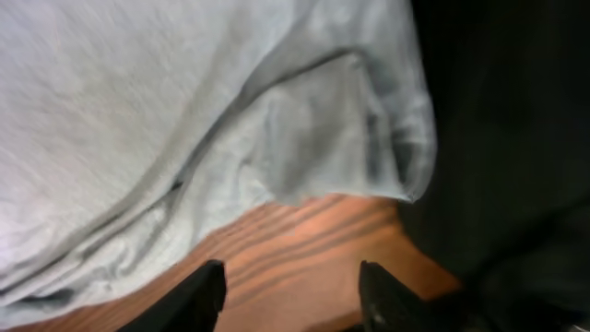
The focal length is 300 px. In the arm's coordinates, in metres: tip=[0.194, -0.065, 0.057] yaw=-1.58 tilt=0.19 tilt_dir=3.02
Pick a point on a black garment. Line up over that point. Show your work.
Black garment: at (496, 221)
Spot straight below the gripper: (295, 180)
Gap right in the image ≈ 0.109 m
Gap up in the image ≈ -0.034 m
Image right, in the arm's axes = (cos(yaw), sin(yaw)) = (cos(-1.58), sin(-1.58)) = (-0.009, -1.000)
Image up, in the arm's axes = (-sin(yaw), cos(yaw)) = (1.000, -0.009)
Move = gap right · image right + gap up · image up = 0.109 · (-0.009, -1.000) + (-0.034) · (1.000, -0.009) = (-0.035, -0.109) m
New position = tip + move = (0.194, -0.065) + (-0.035, -0.109) = (0.159, -0.174) m
Length of the move = √((-0.035)² + (-0.109)²) = 0.114 m
Lined up already (within 0.02 m)? 0.114 ≥ 0.02, so no
